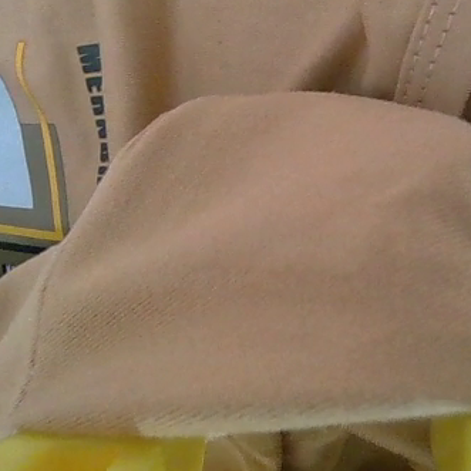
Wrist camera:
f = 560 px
t-shirt in frame	Yes.
